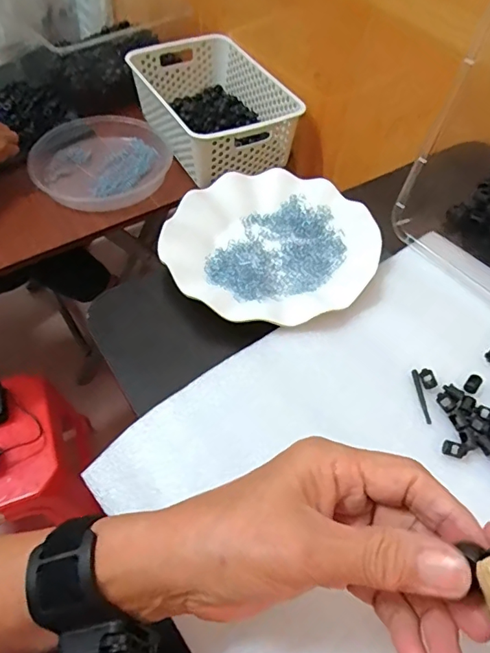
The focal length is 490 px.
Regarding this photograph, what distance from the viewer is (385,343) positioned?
1.235 ft

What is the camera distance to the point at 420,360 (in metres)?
0.37

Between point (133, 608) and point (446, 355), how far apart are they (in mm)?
276

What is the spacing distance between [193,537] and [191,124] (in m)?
0.83

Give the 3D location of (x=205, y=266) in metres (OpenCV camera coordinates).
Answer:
(-0.034, -0.051, 0.417)

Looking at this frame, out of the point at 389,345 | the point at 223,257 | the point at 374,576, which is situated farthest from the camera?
the point at 223,257

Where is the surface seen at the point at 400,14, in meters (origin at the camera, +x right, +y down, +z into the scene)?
(0.224, -0.449, 0.699)

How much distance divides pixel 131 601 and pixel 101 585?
0.051 feet

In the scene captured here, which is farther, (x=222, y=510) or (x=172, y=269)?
(x=172, y=269)

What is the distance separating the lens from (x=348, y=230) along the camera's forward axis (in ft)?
1.46

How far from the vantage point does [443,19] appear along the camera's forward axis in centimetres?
69.6

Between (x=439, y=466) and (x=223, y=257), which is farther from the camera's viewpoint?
(x=223, y=257)

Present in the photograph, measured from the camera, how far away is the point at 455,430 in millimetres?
336

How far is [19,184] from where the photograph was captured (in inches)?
31.90

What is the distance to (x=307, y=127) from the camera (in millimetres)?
842

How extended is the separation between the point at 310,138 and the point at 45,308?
0.85 metres

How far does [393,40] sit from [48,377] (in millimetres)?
1012

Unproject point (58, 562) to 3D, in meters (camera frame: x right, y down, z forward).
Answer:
(-0.085, 0.108, 0.221)

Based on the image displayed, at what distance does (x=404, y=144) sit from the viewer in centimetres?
80.9

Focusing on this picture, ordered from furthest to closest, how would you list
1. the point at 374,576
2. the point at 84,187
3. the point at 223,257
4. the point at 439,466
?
the point at 84,187, the point at 223,257, the point at 439,466, the point at 374,576

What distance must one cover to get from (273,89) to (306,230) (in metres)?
0.55

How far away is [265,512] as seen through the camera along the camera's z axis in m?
0.20

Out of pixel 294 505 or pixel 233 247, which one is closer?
pixel 294 505
